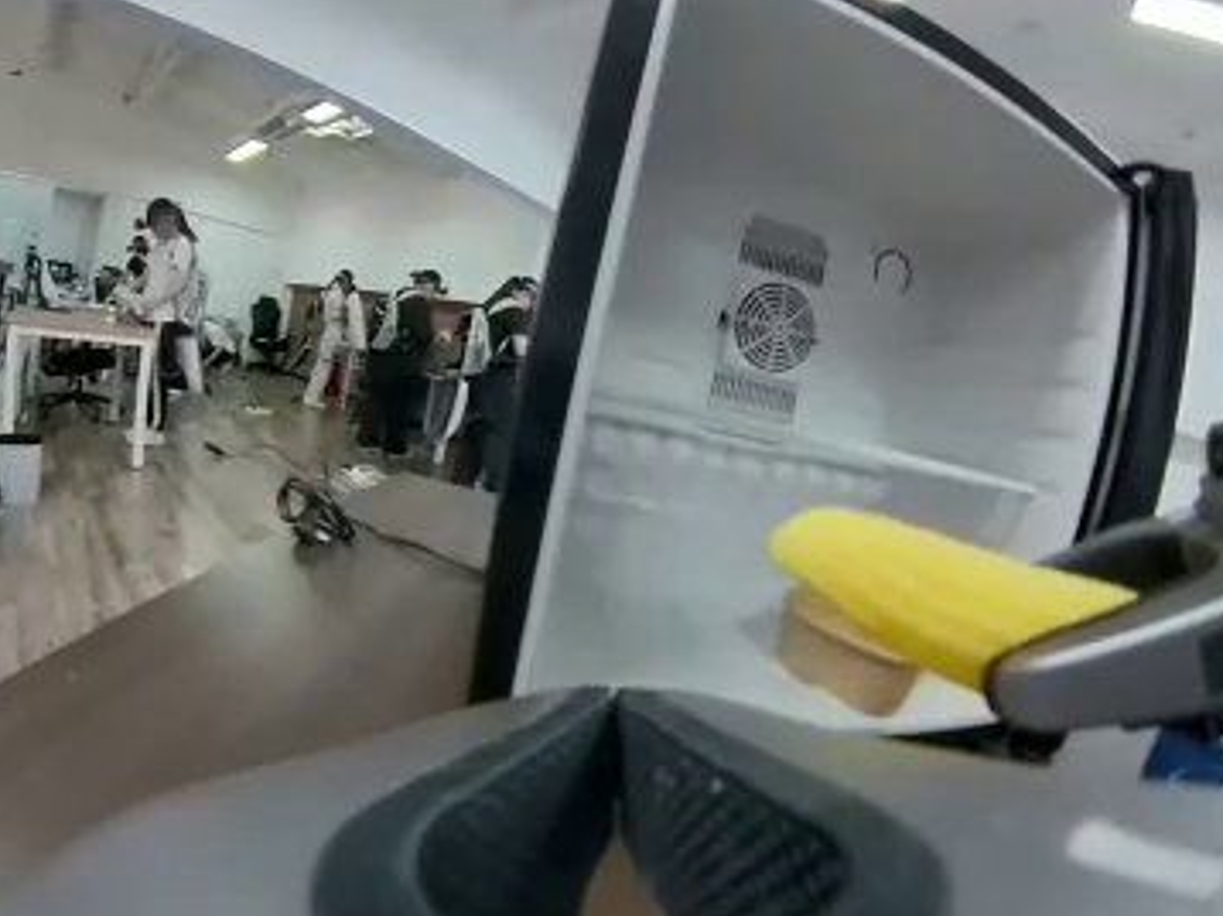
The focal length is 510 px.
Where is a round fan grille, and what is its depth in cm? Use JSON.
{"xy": [777, 329], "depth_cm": 45.7}
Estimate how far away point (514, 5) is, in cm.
289.6
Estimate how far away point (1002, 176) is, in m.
0.314
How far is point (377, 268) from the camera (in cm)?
404.4
